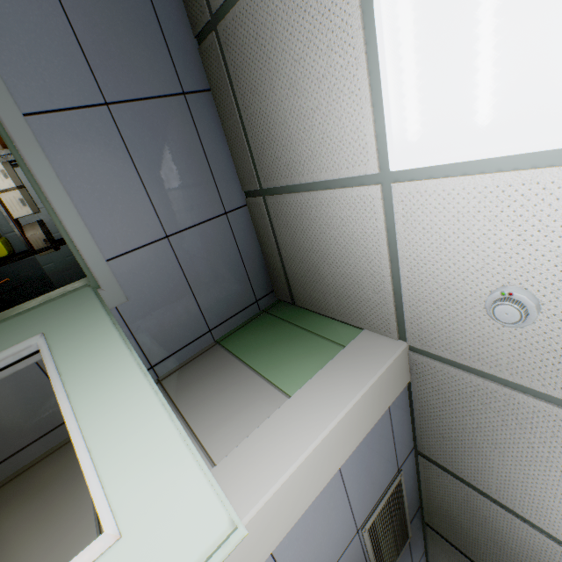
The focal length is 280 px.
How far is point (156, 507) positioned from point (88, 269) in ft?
4.46

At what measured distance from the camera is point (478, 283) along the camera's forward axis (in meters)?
1.21

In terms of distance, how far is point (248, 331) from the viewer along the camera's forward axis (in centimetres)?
232

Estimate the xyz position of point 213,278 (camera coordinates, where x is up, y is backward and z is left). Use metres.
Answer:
(0.02, -2.23, 0.53)

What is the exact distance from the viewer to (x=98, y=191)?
5.46 feet

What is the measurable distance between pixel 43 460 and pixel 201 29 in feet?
9.15

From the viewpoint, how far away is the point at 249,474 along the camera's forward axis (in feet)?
4.06

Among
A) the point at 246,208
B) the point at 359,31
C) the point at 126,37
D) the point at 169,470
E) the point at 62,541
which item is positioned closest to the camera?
the point at 169,470

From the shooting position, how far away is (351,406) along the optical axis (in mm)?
1419

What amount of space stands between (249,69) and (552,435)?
240 centimetres

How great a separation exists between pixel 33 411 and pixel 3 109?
1625mm

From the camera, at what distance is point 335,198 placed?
1.58 m

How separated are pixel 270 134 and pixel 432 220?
1084mm

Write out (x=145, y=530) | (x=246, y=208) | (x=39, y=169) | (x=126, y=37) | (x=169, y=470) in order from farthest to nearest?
(x=246, y=208), (x=126, y=37), (x=39, y=169), (x=169, y=470), (x=145, y=530)

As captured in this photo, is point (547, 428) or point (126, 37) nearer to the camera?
point (547, 428)

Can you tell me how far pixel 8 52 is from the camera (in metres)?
1.35

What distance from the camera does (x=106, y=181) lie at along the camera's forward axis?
1681 mm

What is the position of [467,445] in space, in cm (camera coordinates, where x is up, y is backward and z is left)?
(-99, -169, -112)

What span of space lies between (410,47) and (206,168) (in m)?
1.44

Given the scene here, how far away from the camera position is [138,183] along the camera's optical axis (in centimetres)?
179

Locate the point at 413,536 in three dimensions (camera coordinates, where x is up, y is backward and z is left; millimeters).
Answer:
(-2274, -2496, -1174)

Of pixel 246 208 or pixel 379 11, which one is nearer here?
pixel 379 11

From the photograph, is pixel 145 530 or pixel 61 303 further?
pixel 61 303
